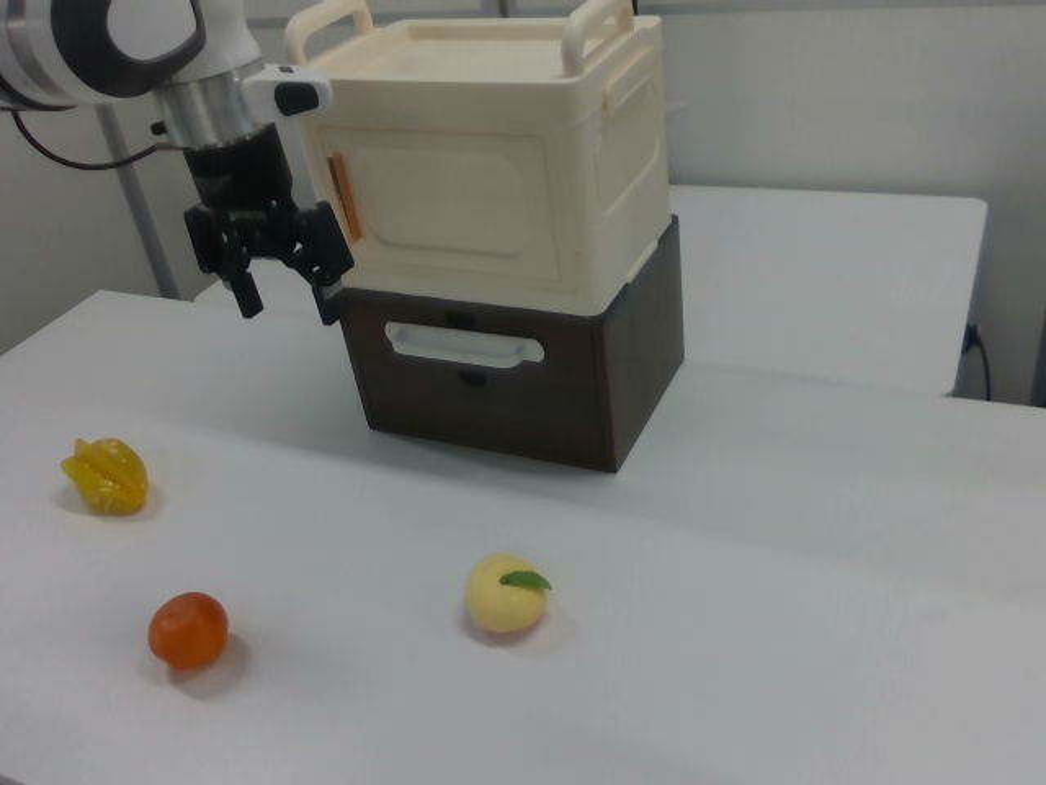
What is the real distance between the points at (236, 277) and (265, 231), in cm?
8.1
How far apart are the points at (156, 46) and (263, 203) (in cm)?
15.6
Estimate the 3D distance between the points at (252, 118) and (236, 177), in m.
0.047
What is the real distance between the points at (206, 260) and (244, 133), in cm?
14.5
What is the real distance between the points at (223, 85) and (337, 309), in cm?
20.1
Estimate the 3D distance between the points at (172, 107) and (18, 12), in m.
0.125
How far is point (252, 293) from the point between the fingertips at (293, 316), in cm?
4.7
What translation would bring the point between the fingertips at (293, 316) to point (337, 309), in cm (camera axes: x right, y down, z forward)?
4.5, -0.3, -3.2
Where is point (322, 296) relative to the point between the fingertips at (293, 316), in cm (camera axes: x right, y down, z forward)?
3.4, -1.3, -4.2
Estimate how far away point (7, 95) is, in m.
0.685
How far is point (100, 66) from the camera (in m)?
0.636
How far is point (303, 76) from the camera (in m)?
0.759
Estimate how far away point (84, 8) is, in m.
0.620
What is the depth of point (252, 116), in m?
0.748
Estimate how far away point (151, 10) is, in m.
0.649
